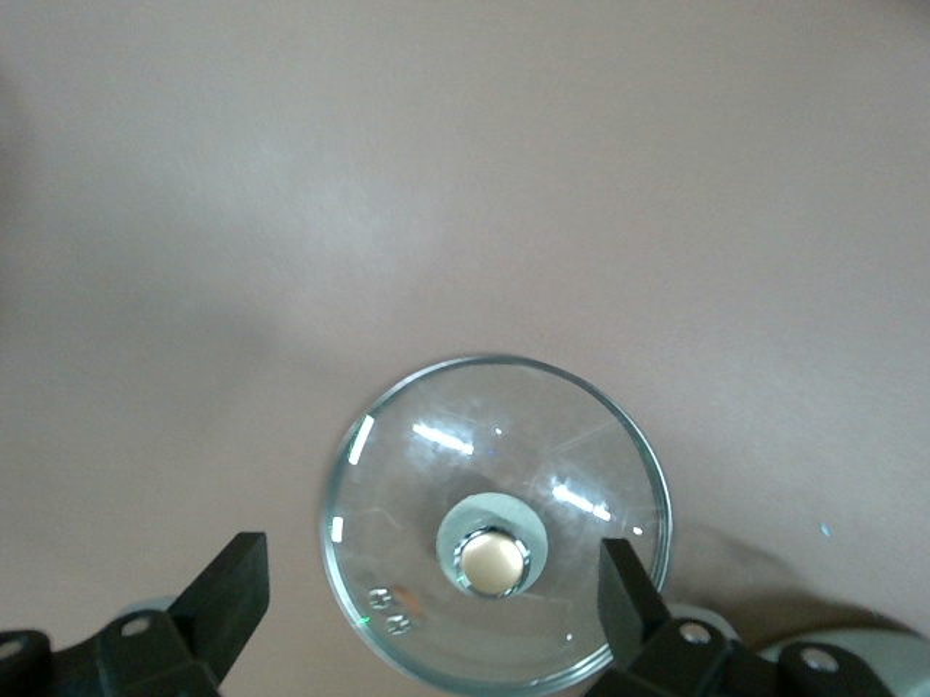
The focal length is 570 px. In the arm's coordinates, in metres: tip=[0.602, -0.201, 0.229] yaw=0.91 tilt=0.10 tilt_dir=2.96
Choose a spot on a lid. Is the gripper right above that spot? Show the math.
Lid: at (436, 434)
Spot straight below the gripper: (471, 444)
Gap right in the picture ≈ -0.024 m
Gap up in the picture ≈ 0.007 m
Picture right, in the arm's axes = (cos(yaw), sin(yaw)) = (cos(0.91), sin(0.91)) = (0.614, 0.790)
Picture up, in the arm's axes = (-sin(yaw), cos(yaw)) = (-0.790, 0.614)
Move = gap right * picture right + gap up * picture up = -0.024 * (0.614, 0.790) + 0.007 * (-0.790, 0.614) = (-0.020, -0.015) m
Target = tip + move = (0.602, -0.201) + (-0.020, -0.015) = (0.582, -0.216) m
Length of the move = sqrt((-0.020)^2 + (-0.015)^2) = 0.025 m
Lined up (within 0.02 m)? 0.025 >= 0.02, so no
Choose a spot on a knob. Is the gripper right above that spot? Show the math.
Knob: at (494, 562)
Spot straight below the gripper: (471, 444)
Gap right in the picture ≈ 0.014 m
Gap up in the picture ≈ -0.061 m
Picture right, in the arm's axes = (cos(yaw), sin(yaw)) = (cos(0.91), sin(0.91)) = (0.614, 0.790)
Picture up, in the arm's axes = (-sin(yaw), cos(yaw)) = (-0.790, 0.614)
Move = gap right * picture right + gap up * picture up = 0.014 * (0.614, 0.790) + (-0.061) * (-0.790, 0.614) = (0.057, -0.026) m
Target = tip + move = (0.602, -0.201) + (0.057, -0.026) = (0.659, -0.227) m
Length of the move = sqrt(0.057^2 + (-0.026)^2) = 0.063 m
Lined up (within 0.02 m)? 0.063 >= 0.02, so no
